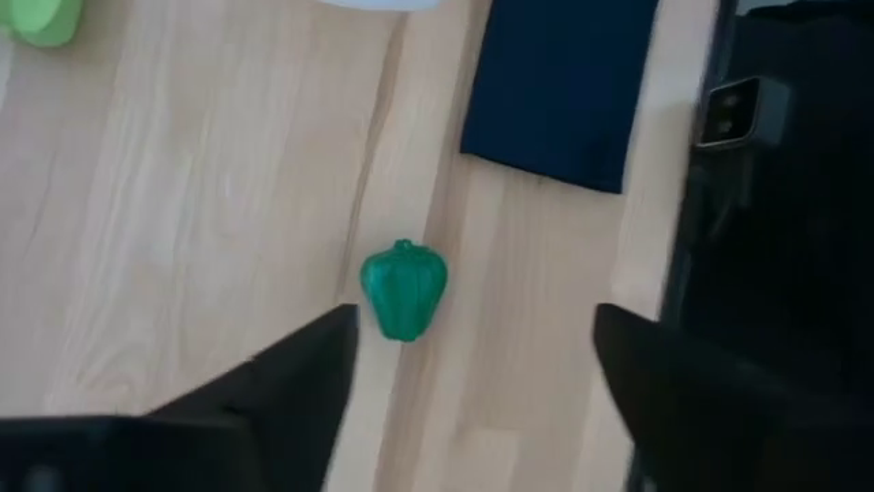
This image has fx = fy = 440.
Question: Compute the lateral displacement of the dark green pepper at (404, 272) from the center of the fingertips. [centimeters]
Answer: left 3.2

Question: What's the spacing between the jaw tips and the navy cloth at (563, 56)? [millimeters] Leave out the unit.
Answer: 245

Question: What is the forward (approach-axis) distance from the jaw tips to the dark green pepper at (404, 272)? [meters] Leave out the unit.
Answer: 0.146

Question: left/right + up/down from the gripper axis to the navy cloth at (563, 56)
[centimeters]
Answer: right 7.0 and up 7.6

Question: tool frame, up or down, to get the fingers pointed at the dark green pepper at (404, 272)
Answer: down

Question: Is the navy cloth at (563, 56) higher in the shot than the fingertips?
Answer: yes

